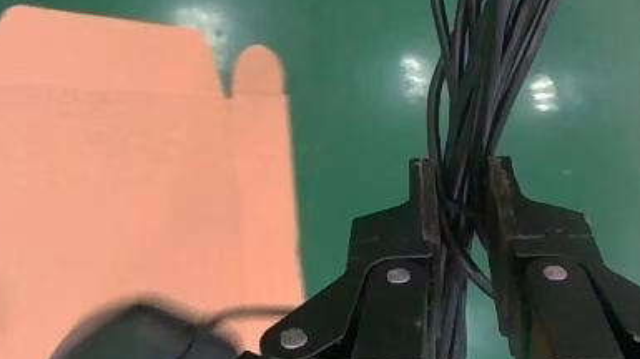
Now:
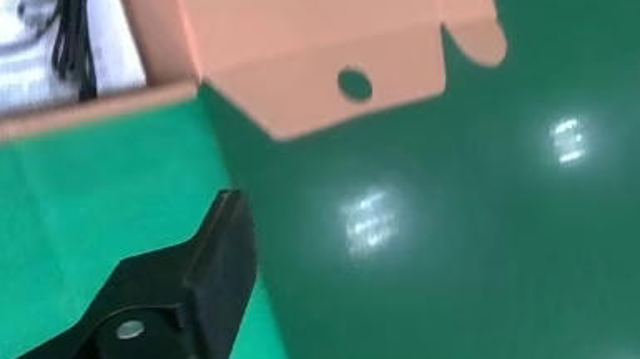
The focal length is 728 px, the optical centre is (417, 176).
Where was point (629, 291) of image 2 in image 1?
out of view
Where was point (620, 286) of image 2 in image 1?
out of view
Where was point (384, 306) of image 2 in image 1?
out of view
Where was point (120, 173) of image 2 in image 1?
out of view
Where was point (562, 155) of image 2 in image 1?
out of view
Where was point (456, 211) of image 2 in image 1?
out of view
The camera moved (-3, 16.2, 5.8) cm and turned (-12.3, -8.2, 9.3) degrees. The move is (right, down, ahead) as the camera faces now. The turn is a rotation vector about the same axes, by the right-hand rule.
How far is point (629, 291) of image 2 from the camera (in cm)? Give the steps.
In image 1: out of view, so can't triangulate
Depth by eye ≈ 64.4 cm
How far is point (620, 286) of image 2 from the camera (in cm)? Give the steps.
In image 1: out of view, so can't triangulate
Depth by eye ≈ 63.5 cm
